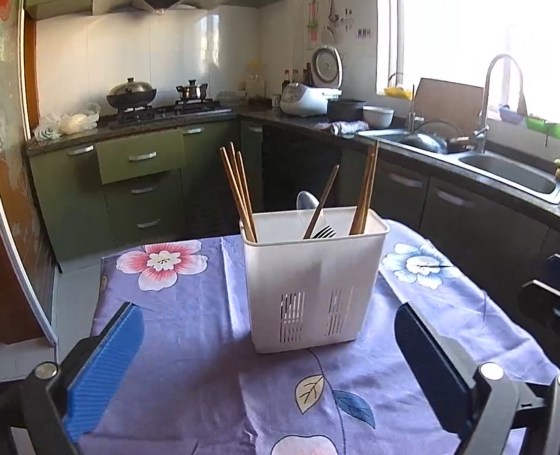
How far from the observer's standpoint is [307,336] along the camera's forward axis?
1.137 feet

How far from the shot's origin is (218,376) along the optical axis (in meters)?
0.32

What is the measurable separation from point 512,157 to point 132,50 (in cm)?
232.2

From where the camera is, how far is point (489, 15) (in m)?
0.96

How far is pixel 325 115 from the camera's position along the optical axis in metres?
1.60

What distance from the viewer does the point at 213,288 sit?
462 mm

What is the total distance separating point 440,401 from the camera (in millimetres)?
74

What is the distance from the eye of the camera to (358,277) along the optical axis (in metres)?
0.32

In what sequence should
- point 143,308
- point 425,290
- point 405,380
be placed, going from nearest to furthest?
point 405,380, point 143,308, point 425,290

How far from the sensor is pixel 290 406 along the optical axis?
287 millimetres

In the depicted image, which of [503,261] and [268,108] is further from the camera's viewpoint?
[268,108]

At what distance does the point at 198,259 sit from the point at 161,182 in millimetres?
1334

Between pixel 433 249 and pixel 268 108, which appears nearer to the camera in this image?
pixel 433 249

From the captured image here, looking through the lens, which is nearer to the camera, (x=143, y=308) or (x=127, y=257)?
(x=143, y=308)

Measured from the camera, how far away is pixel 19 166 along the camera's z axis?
3.672ft

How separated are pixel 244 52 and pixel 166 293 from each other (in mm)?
2314

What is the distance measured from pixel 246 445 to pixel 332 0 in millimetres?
2156

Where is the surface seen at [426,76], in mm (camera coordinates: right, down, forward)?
(795, -802, 1395)

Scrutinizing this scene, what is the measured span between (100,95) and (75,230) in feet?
3.09

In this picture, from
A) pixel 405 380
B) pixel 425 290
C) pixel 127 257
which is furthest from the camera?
pixel 127 257

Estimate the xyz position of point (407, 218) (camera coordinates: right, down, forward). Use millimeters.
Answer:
(426, -27, 980)

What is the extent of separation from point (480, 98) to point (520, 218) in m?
0.75

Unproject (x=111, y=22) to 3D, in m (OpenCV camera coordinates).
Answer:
(-1.139, -1.398, 1.553)
